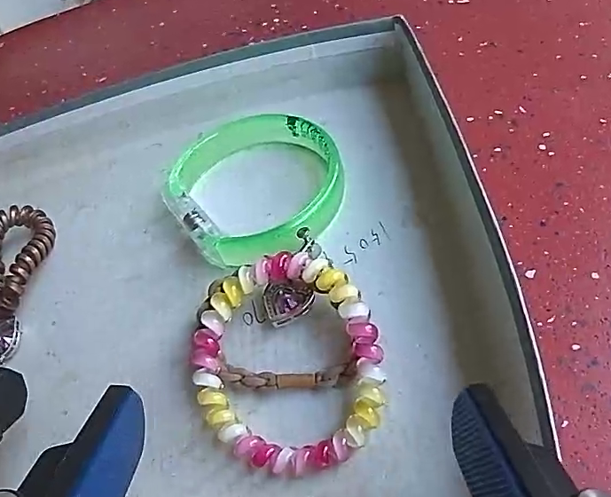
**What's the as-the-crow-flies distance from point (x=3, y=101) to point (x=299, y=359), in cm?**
Looks like 31.6 centimetres.

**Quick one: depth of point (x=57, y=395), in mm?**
Around 194 millimetres.

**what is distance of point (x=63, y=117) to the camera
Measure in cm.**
Roughly 26.0 centimetres.

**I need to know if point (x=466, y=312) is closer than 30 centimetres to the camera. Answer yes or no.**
yes

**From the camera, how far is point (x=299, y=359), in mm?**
The depth is 182 millimetres.

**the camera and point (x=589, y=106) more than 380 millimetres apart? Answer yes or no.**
no

